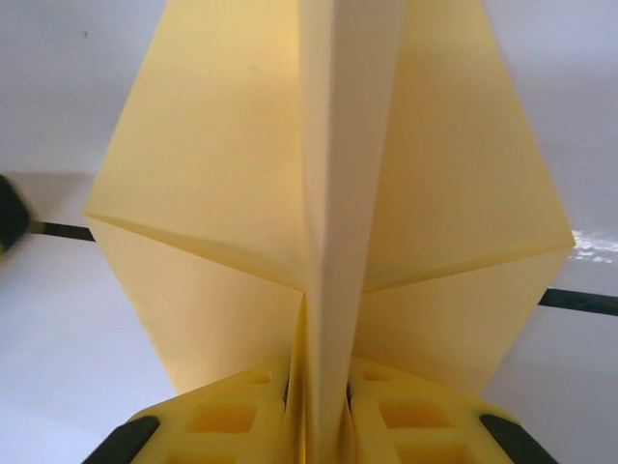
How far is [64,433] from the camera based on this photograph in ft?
0.403

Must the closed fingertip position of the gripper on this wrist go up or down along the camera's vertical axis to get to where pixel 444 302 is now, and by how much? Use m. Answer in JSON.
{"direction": "up", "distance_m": 0.019}

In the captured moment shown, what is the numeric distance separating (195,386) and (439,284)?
71 millimetres

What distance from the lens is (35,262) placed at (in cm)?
12.0

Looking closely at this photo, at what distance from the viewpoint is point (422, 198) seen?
89 millimetres

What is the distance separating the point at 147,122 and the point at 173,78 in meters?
0.014

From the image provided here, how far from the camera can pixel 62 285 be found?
118 millimetres

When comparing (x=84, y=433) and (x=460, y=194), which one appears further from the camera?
(x=84, y=433)

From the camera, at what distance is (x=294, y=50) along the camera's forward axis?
0.303ft

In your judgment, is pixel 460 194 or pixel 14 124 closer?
pixel 460 194

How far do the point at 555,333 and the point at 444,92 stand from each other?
0.059 meters

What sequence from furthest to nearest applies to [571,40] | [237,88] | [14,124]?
[14,124] → [237,88] → [571,40]

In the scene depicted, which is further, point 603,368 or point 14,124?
point 14,124

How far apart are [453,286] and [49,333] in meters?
0.123

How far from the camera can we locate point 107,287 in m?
0.113

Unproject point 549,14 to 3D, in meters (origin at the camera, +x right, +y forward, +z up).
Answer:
(0.049, 0.077, 0.045)

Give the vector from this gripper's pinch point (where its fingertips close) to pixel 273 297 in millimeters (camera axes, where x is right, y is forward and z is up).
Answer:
(-11, 2, 19)

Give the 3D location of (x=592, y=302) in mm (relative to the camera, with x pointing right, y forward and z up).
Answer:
(60, 79, -14)

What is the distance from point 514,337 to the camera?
0.281 ft

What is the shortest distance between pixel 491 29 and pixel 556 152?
0.030m

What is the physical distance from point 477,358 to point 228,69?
0.308ft

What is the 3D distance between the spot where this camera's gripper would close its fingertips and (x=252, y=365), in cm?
1.8

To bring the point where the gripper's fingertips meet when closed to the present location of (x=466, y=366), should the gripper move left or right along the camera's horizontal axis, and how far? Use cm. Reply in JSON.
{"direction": "right", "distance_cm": 3.6}

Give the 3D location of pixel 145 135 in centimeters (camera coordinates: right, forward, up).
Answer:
(-4.5, 10.5, 2.8)

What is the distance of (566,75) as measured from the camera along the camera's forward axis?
0.253 ft

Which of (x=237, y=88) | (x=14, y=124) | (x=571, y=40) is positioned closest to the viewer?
(x=571, y=40)

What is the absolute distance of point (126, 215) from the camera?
10.5cm
